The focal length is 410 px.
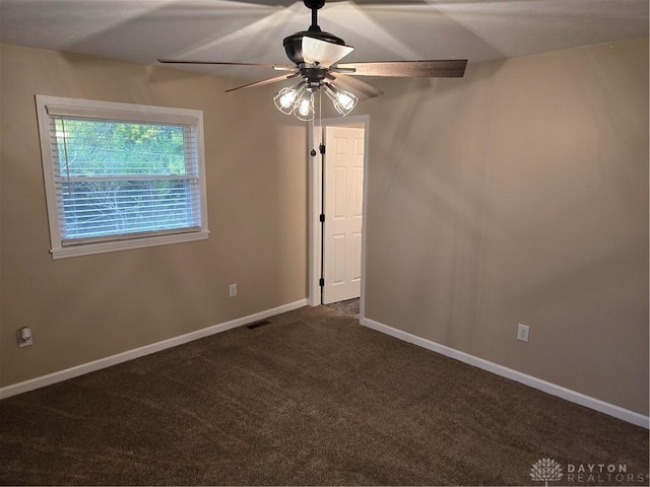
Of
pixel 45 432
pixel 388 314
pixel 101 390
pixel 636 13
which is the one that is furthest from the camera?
pixel 388 314

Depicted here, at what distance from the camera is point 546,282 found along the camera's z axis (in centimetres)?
285

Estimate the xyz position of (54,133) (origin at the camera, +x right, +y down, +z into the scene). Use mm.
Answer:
(-1820, -741, 2783)

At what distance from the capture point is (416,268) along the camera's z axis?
3596 millimetres

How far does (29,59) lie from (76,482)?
2517 mm

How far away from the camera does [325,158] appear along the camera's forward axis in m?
4.36

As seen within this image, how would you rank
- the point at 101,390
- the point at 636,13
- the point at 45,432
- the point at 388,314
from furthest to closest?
the point at 388,314
the point at 101,390
the point at 45,432
the point at 636,13

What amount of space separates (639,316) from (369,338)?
2.02 m

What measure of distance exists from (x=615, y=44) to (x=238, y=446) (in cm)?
318

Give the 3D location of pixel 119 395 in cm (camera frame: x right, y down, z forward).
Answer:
(-141, 104, 283)

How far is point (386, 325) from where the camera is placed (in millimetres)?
3914

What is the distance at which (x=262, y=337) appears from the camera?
12.5 ft

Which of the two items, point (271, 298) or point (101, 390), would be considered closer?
point (101, 390)

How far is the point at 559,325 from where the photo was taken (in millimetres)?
2826

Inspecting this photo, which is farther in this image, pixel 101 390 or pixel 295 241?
pixel 295 241

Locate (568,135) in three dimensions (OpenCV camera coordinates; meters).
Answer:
(1.55, -0.69, 2.64)

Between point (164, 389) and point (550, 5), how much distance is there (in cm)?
319

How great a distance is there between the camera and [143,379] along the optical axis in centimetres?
304

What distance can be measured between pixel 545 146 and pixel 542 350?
4.64 feet

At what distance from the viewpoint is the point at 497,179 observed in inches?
118

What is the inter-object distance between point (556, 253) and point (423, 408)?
1.37 metres

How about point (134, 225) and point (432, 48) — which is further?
point (134, 225)

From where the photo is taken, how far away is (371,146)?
375cm
